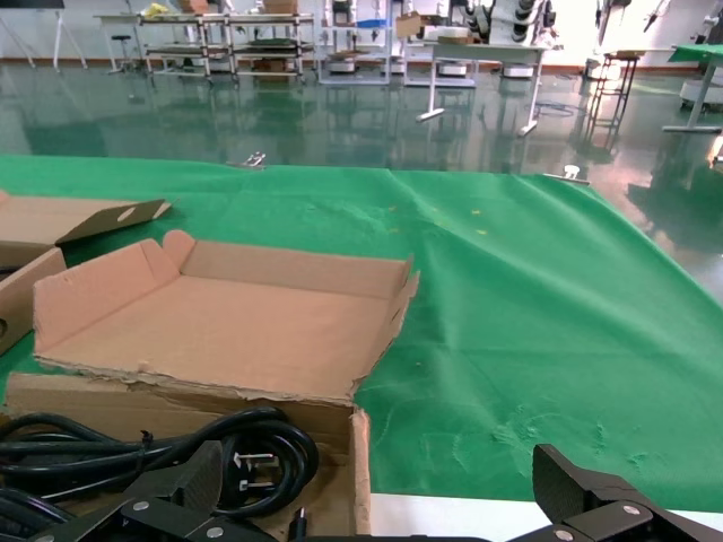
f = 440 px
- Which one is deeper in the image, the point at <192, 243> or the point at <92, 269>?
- My answer is the point at <192, 243>.
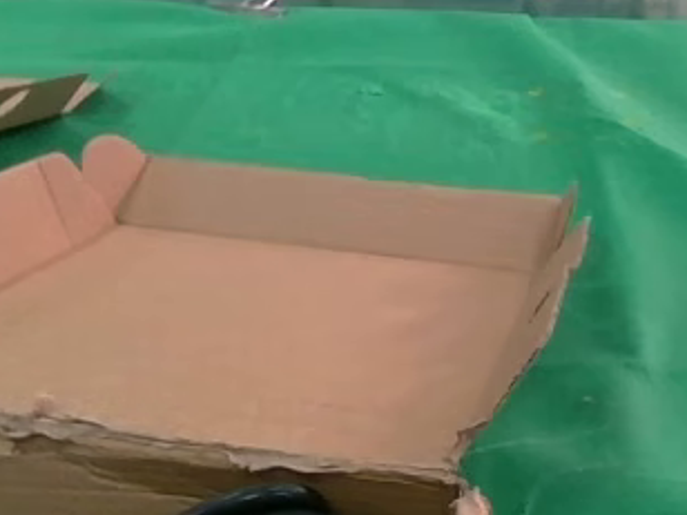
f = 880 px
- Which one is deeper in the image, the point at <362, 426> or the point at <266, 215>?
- My answer is the point at <266, 215>.
